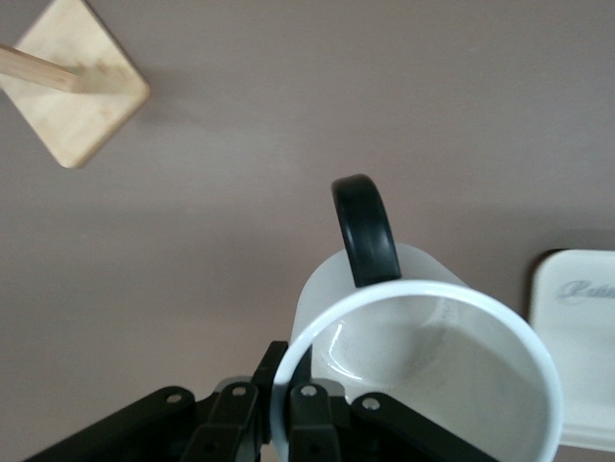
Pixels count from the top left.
- Can you work out the 3D position of the black loop handle relative to the camera? Please use x right, y down, z forward and give the numbers in inches.
= [0.6, -0.3, 4.5]
- Using the camera axes x right, y down, z forward, what are the x, y, z coordinates of the cup in inches?
= [1.7, 1.9, 7.7]
